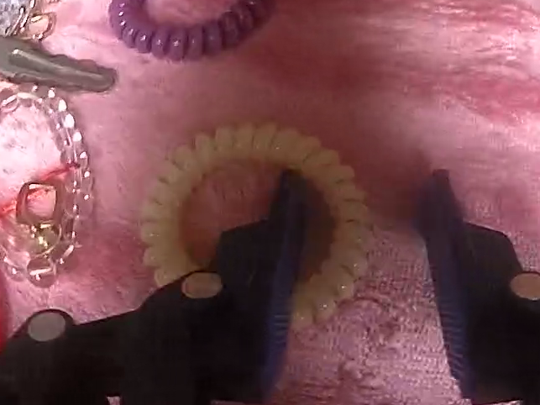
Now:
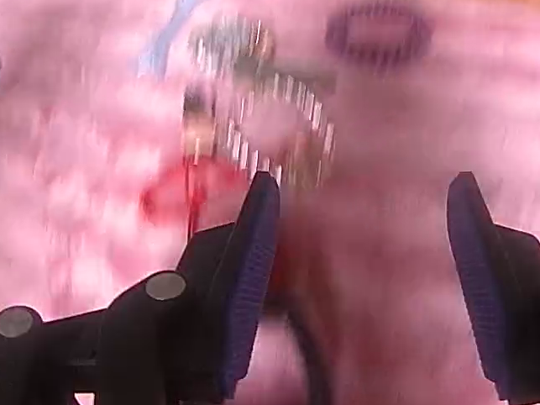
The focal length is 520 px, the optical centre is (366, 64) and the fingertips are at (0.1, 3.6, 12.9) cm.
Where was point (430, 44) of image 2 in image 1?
[268, 20]
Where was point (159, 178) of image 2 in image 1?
out of view
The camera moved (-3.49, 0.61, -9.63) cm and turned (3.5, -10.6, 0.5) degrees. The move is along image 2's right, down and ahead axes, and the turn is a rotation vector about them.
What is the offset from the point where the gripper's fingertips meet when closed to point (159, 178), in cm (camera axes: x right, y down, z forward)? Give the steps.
Match in image 1: out of view, so can't triangulate
Estimated depth: about 22.4 cm
Right of the camera: about -9.6 cm
Down from the camera: about 5.3 cm
Offset = (right, down, depth) - fingertips = (-9.6, 5.3, 22.4) - (0.1, 3.6, 12.9) = (-9.7, 1.7, 9.5) cm
Would closing now pinch that exact spot? no
